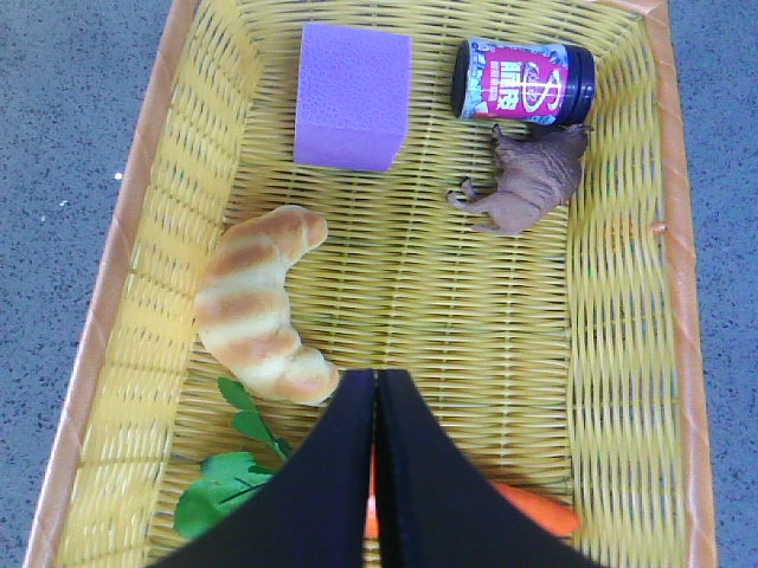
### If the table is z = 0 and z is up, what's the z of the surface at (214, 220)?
17 millimeters.

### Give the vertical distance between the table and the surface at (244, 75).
18 millimeters.

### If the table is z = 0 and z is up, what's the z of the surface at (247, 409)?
22 millimeters.

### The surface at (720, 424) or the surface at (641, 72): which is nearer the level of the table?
The surface at (720, 424).

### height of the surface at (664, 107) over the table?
58 millimeters.

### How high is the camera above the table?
342 millimeters.

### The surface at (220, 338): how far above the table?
40 millimeters.

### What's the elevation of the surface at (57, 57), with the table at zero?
0 millimeters.

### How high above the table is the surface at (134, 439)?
41 millimeters.

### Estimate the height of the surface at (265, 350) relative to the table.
42 millimeters.

